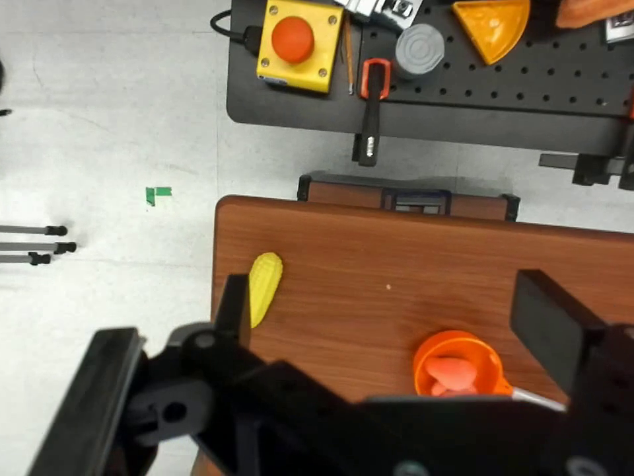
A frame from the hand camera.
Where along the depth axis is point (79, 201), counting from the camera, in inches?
51.9 in

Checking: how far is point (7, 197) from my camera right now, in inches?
52.7 in

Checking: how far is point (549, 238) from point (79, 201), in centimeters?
121.5 cm

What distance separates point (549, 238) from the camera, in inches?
19.7 in

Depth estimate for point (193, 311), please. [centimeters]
136.7 cm

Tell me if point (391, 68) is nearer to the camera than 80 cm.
yes

